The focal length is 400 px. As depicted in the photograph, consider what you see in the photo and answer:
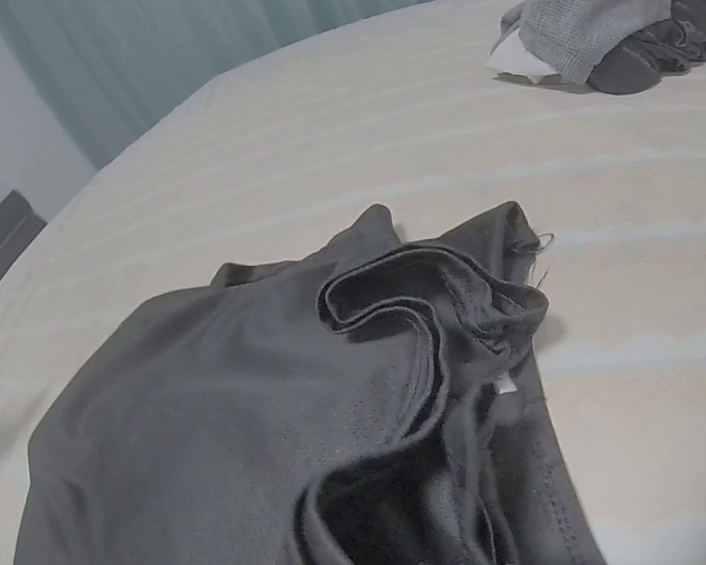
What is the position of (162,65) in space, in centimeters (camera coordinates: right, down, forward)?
(-90.1, -99.6, 179.2)

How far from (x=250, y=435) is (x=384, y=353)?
63mm

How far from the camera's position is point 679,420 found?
0.104 m

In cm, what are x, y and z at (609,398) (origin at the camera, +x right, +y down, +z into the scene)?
(9.3, 4.0, 12.3)

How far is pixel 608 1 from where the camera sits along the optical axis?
267mm

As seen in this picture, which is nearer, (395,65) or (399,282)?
(399,282)

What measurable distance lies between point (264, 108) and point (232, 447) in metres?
0.623

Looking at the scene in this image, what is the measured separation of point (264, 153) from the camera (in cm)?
47.7

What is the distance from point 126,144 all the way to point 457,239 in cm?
247.9

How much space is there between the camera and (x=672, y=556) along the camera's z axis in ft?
0.250

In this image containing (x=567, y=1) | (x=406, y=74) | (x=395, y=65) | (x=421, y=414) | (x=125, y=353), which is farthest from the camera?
(x=395, y=65)

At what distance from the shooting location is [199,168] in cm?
55.9

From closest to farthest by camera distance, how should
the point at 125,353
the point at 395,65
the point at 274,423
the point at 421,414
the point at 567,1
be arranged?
the point at 421,414 → the point at 274,423 → the point at 125,353 → the point at 567,1 → the point at 395,65

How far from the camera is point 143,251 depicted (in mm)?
433

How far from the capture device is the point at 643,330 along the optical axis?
0.445ft

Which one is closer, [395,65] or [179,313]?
[179,313]

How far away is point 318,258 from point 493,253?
9.2cm

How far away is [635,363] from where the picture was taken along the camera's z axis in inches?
5.04

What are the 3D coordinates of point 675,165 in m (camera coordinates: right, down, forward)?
(0.190, -0.083, 0.198)

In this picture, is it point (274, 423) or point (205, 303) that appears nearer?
point (274, 423)

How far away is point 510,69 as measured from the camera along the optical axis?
0.356m

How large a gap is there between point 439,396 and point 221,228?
0.976ft

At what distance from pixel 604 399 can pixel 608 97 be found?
287 mm
